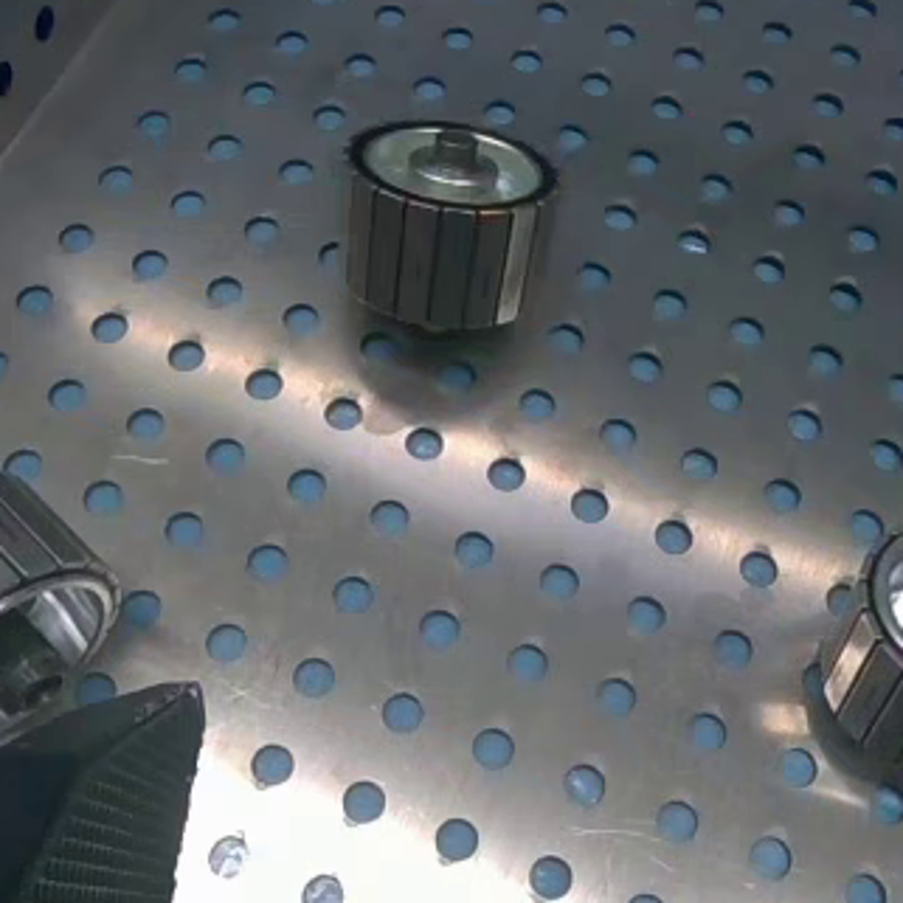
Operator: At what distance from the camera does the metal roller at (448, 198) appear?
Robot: 19.6 cm or so.
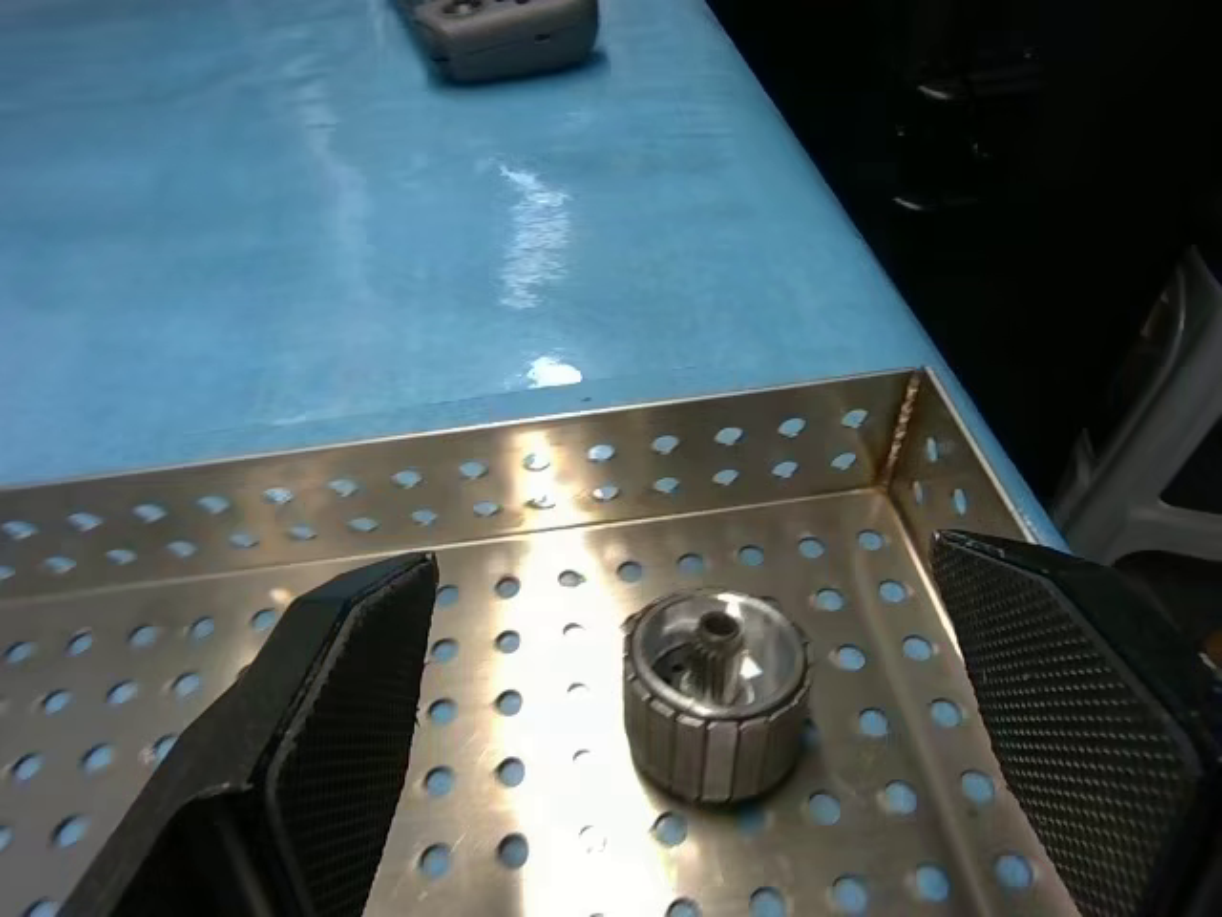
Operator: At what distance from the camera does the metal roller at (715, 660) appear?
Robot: 14.9 cm or so.
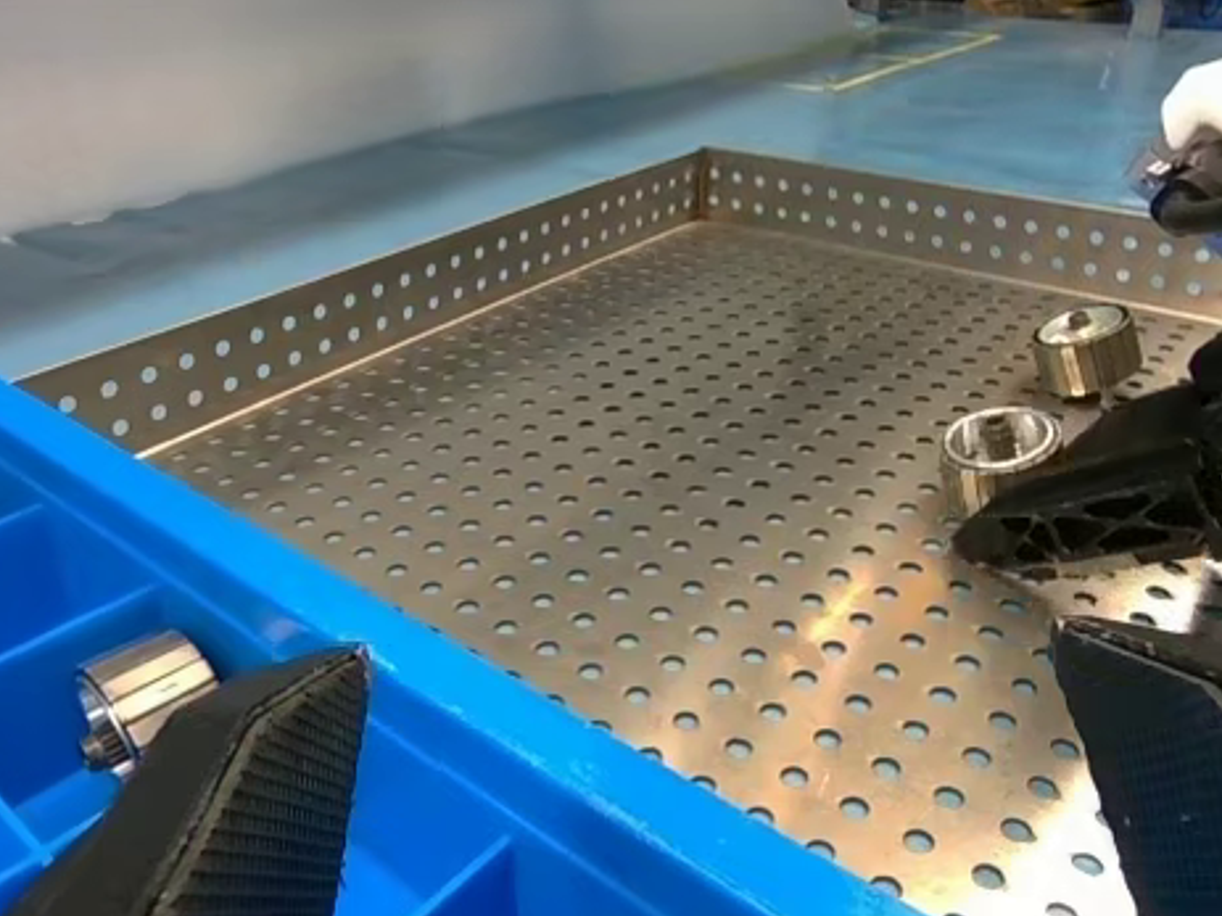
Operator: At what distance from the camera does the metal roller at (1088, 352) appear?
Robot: 41.3 cm or so.
